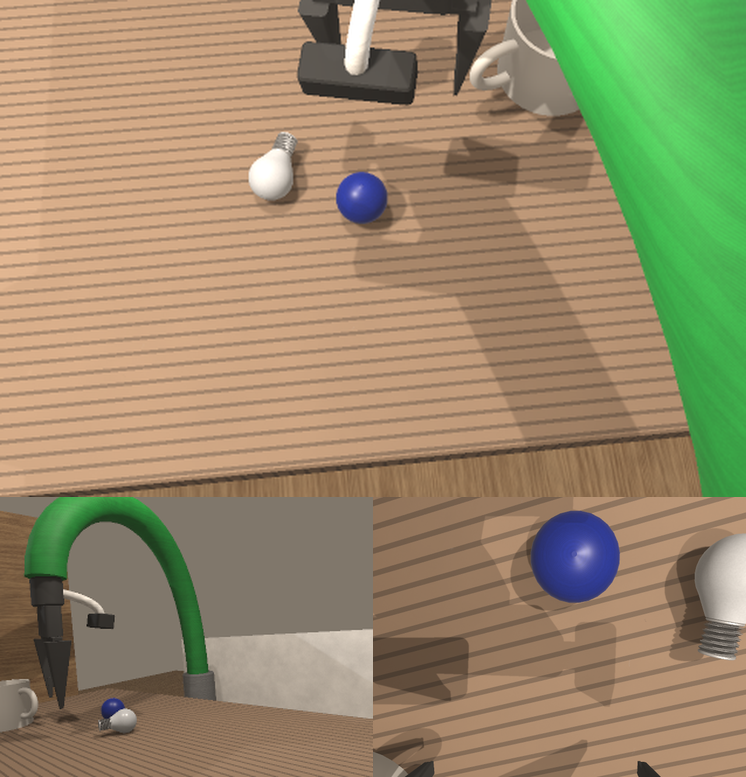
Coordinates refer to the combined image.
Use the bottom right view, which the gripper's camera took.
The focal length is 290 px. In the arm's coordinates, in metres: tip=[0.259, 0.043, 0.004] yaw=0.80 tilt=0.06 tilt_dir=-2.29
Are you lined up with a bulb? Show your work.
Bulb: at (722, 595)
Where the gripper would land: (547, 717)
Error right in the image ~ 0.077 m
Error up in the image ~ 0.070 m
Image right, in the arm's axes = (cos(yaw), sin(yaw)) = (cos(0.80), sin(0.80)) = (0.697, 0.717)
Image up, in the arm's axes = (-sin(yaw), cos(yaw)) = (-0.717, 0.697)
Move = error right * image right + error up * image up = 0.077 * (0.697, 0.717) + 0.070 * (-0.717, 0.697) = (0.003, 0.104) m
Target = tip + move = (0.259, 0.043) + (0.003, 0.104) = (0.262, 0.147) m
Length of the move = sqrt(0.003**2 + 0.104**2) = 0.104 m
Lined up (within 0.02 m)? 0.104 >= 0.02, so no
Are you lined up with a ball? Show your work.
Ball: at (574, 556)
Where the gripper would land: (547, 717)
Error right in the image ~ 0.015 m
Error up in the image ~ 0.085 m
Image right, in the arm's axes = (cos(yaw), sin(yaw)) = (cos(0.80), sin(0.80)) = (0.697, 0.717)
Image up, in the arm's axes = (-sin(yaw), cos(yaw)) = (-0.717, 0.697)
Move = error right * image right + error up * image up = 0.015 * (0.697, 0.717) + 0.085 * (-0.717, 0.697) = (-0.050, 0.070) m
Target = tip + move = (0.259, 0.043) + (-0.050, 0.070) = (0.209, 0.113) m
Length of the move = sqrt((-0.050)**2 + 0.070**2) = 0.086 m
Lined up (within 0.02 m)? 0.086 >= 0.02, so no
